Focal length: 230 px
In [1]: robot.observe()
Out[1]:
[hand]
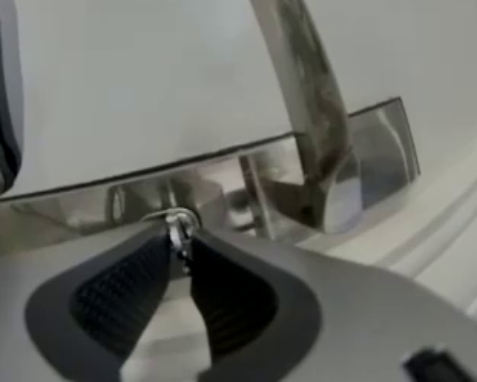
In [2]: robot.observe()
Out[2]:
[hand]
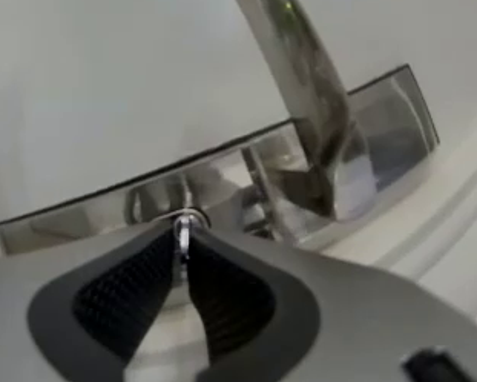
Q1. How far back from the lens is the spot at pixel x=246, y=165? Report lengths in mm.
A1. 132 mm

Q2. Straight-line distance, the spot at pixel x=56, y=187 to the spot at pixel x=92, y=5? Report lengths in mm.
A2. 137 mm

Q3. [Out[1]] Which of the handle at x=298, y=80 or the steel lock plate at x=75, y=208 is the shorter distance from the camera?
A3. the handle

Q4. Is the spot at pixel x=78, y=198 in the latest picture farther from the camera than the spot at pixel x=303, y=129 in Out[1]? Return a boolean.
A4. true

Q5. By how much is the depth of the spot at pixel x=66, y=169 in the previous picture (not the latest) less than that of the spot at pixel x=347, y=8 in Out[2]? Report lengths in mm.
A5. 21 mm

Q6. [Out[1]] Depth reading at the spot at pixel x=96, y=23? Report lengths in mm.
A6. 111 mm

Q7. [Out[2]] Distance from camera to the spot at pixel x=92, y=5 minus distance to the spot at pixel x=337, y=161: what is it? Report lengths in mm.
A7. 23 mm

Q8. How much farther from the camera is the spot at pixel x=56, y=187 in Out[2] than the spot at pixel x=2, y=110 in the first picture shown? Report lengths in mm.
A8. 70 mm

